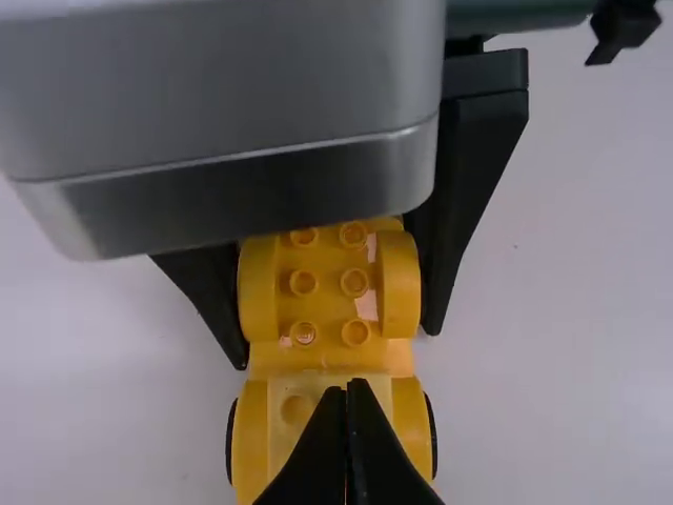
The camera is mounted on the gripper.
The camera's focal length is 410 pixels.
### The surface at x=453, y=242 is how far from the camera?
11.8 centimeters

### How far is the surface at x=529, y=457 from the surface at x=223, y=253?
12.6 centimeters

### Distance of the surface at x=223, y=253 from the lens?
12.1 centimeters

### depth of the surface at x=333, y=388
8.7 centimeters

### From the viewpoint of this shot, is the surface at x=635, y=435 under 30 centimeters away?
Yes

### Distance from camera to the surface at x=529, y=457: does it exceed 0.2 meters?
No

